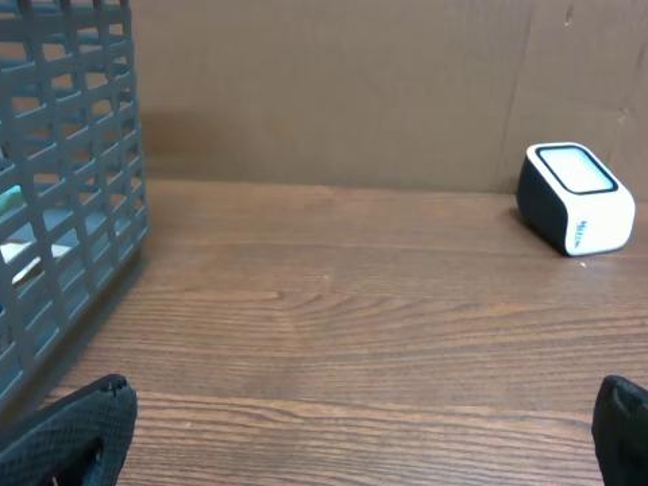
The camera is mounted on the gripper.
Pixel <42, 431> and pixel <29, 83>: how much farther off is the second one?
about 170 mm
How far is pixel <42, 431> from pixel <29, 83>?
about 232 mm
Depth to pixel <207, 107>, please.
about 613 mm
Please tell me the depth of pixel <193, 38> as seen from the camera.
about 570 mm
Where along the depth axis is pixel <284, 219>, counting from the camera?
about 536 mm
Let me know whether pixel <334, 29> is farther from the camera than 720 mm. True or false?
false
